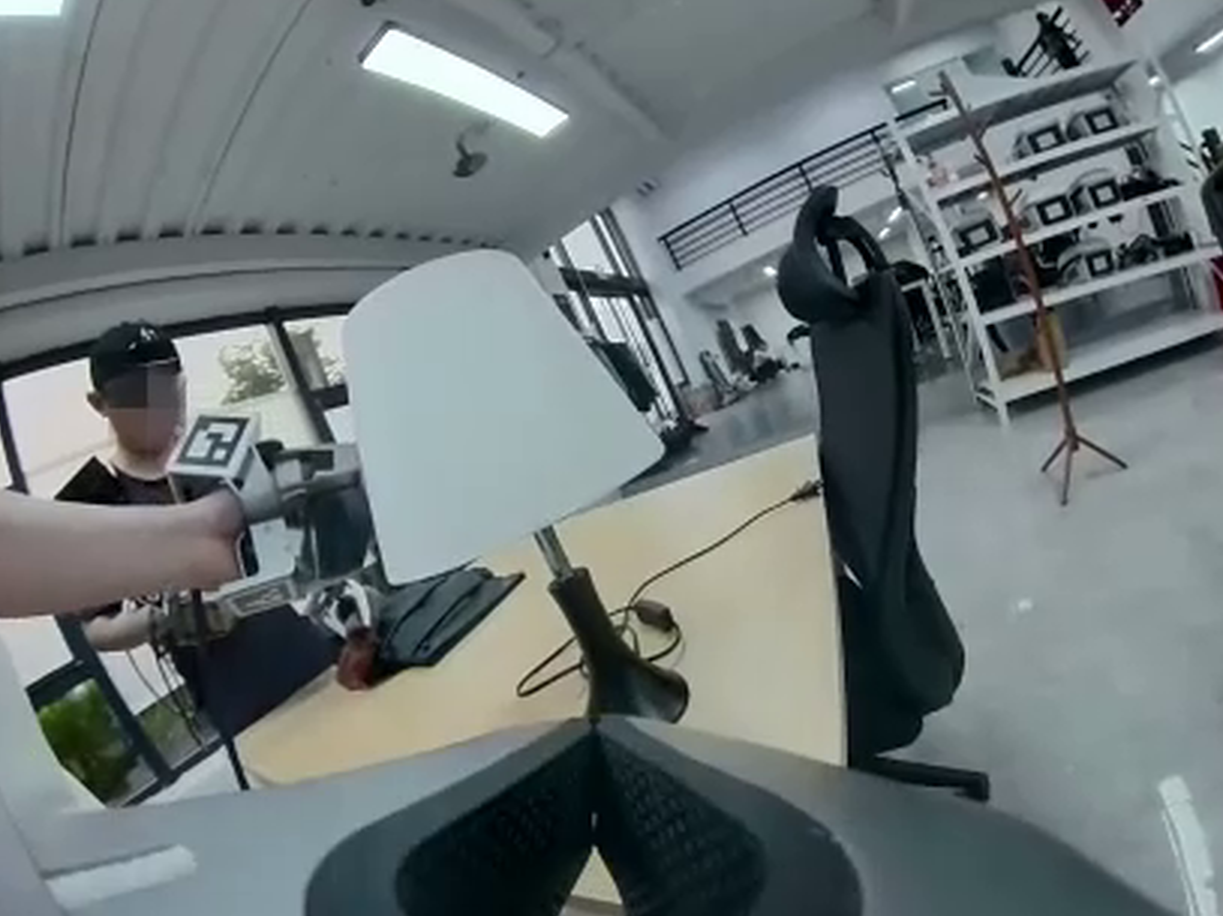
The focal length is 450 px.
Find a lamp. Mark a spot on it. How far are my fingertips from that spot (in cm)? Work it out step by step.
Where the fingertips would meet: pixel (567, 709), depth ≈ 10.7 cm
Lamp: pixel (503, 415), depth ≈ 23.2 cm
Ahead = object depth − fingertip depth = 23.2 − 10.7 = 12.5 cm
Right of the fingertips ≈ -4.1 cm
Down from the fingertips ≈ -9.5 cm
Total distance = √(ahead² + right² + down²) = √(12.5² + (-4.1)² + (-9.5)²) = 16.2 cm
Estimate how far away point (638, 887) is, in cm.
8.4
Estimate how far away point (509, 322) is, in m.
0.246
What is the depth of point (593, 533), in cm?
102.1
